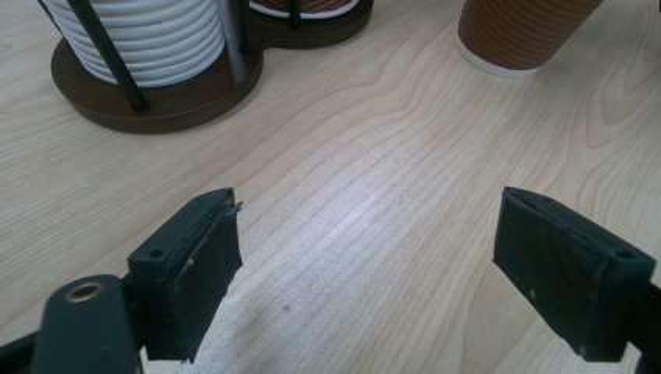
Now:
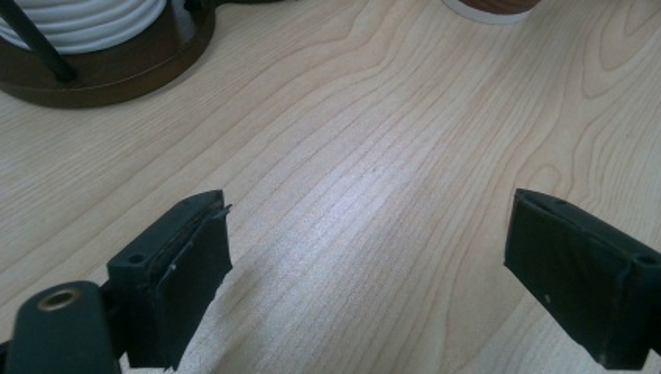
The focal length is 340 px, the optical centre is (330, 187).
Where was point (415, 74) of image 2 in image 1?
[437, 118]
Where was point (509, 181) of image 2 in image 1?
hidden
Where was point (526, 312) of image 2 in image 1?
[535, 337]
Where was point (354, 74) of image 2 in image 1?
[383, 115]
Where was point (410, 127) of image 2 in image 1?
[433, 165]
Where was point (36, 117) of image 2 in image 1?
[109, 139]
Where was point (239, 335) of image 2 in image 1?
[281, 341]
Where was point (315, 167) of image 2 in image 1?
[349, 196]
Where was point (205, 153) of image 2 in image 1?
[253, 179]
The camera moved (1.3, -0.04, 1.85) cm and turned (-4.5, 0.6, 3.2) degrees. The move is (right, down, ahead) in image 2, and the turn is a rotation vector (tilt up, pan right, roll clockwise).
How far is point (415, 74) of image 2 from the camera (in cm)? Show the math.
In image 1: (437, 118)
Lens distortion: small
With the camera's turn undone = (437, 118) rotated by (4.5, -0.6, -3.2) degrees = (430, 84)
Parallax in x = 430 - 415 = 15 px
Pixels from centre = 430 - 330 = 100 px
Depth = (focal length · move right - pixels from centre · move ahead) / parallax = (340 · 1.3 - 100 · 1.85) / 15 = (442 - 185) / 15 = 257 / 15 = 17.1 cm
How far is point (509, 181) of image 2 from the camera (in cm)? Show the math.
In image 1: hidden, so can't triangulate
Depth ≈ 14.3 cm
